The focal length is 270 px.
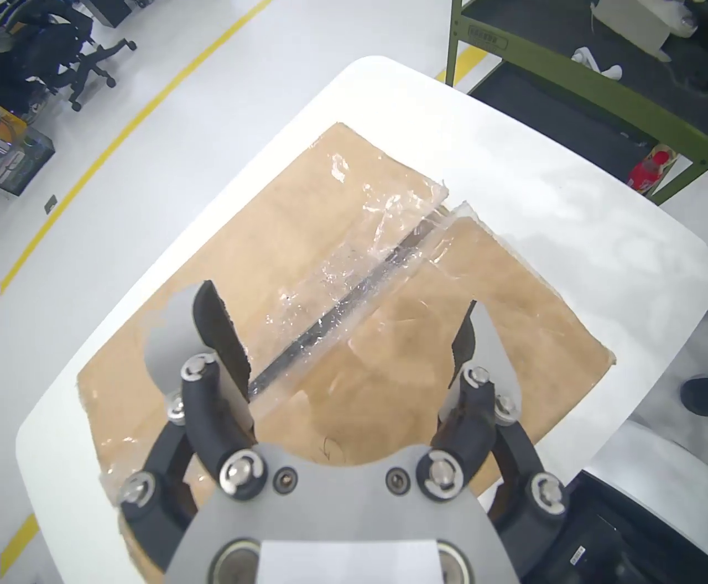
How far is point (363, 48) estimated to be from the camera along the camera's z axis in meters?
1.27

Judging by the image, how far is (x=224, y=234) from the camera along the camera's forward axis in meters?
0.20

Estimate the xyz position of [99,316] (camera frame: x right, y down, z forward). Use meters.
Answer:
(-1.235, 0.106, 1.264)

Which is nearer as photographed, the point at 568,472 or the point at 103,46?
the point at 568,472

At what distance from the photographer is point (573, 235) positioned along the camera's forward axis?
0.987 feet

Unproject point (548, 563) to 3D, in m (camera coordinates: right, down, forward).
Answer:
(0.420, 0.556, 0.478)

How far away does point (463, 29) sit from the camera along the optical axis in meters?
0.61

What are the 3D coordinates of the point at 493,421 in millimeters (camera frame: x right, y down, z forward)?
(43, 37, 75)

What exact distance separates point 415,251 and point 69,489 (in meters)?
0.64

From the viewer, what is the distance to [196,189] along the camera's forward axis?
1.29m

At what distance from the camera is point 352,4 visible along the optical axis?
4.488ft

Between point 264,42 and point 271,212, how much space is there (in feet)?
6.31

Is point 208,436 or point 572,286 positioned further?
point 572,286

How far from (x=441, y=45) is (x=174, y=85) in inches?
61.42

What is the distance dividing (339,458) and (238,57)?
2080 millimetres

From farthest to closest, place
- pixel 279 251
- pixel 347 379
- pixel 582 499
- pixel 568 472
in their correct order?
pixel 582 499 → pixel 568 472 → pixel 279 251 → pixel 347 379

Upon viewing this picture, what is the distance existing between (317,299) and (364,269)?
3.4 cm

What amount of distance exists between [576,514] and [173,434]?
2.551 ft

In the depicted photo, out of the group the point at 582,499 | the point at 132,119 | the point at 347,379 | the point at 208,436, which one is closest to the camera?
the point at 208,436

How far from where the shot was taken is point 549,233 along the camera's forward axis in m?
0.31

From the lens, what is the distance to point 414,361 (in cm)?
14.8

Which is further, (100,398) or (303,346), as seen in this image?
(100,398)

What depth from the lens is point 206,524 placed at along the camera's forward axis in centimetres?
5.2
